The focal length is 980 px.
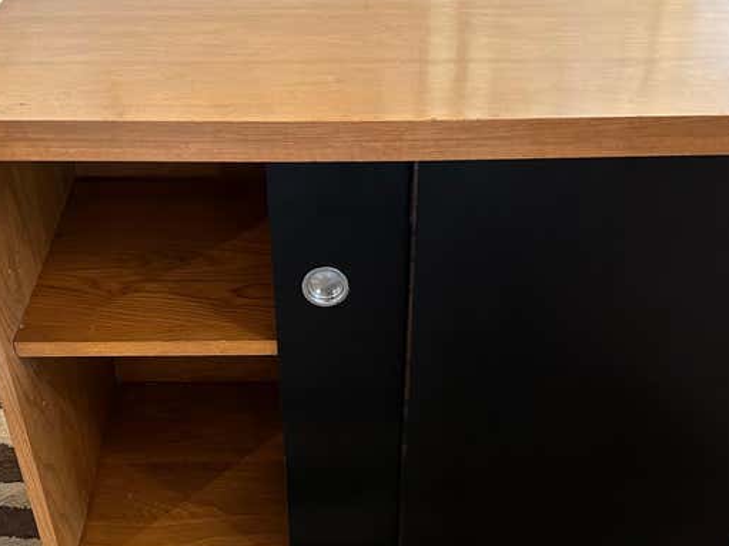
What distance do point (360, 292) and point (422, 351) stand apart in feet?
0.29

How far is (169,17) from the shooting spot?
97 centimetres

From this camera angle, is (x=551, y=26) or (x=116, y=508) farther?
(x=116, y=508)

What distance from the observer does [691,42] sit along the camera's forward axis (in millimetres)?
916

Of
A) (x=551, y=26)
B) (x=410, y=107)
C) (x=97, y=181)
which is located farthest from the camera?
(x=97, y=181)

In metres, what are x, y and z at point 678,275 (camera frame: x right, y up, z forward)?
(0.28, 0.00, 0.87)

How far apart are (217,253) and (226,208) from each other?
9cm

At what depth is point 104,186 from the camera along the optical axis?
114cm

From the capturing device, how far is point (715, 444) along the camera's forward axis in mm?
992

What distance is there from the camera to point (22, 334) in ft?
3.08

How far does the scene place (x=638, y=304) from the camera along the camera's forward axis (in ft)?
2.91

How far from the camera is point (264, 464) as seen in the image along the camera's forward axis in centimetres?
124

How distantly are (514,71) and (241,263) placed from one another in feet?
1.14

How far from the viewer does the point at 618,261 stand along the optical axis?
2.82 ft

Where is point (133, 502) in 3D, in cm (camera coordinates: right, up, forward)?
(-28, -28, 119)

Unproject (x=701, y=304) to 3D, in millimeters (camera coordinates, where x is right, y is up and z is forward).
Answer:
(310, -29, 886)

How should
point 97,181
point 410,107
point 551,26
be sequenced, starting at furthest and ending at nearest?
1. point 97,181
2. point 551,26
3. point 410,107

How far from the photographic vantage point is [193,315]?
3.12ft

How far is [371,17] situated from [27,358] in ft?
1.55

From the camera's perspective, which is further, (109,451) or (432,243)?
(109,451)

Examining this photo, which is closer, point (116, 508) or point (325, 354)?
point (325, 354)

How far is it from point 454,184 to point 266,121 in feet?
0.53

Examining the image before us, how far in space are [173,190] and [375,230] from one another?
14.6 inches
